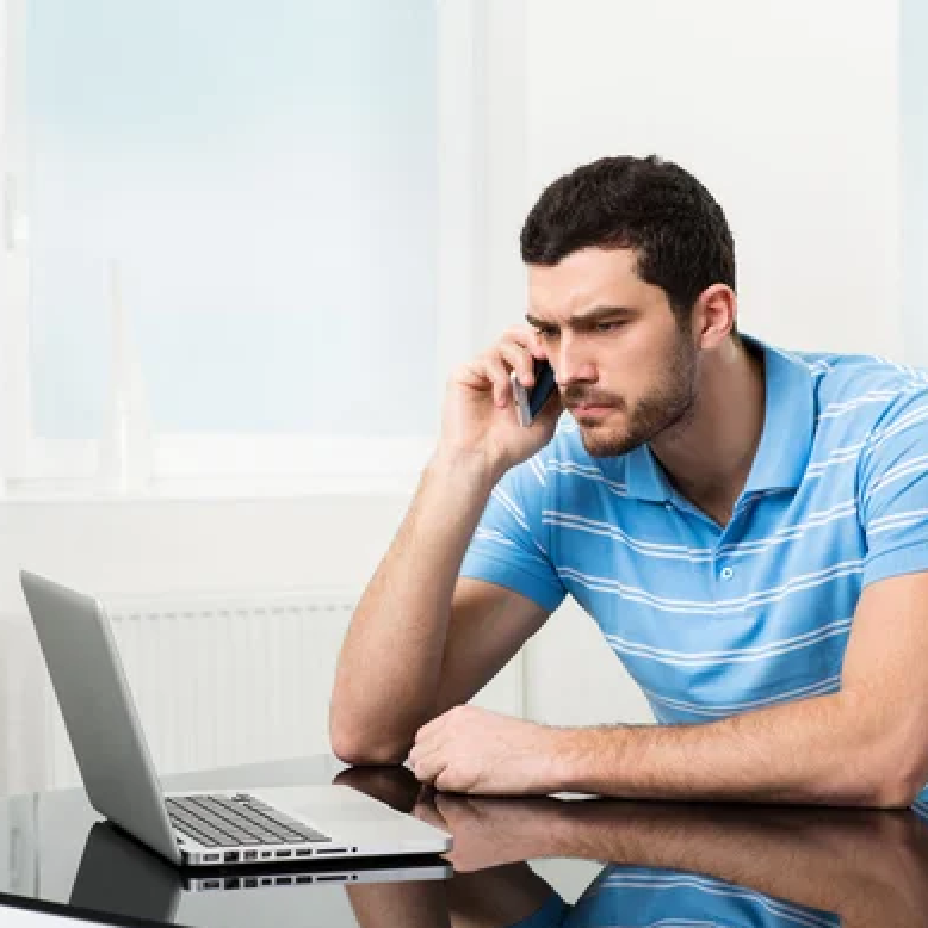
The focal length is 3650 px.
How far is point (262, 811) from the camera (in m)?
2.357
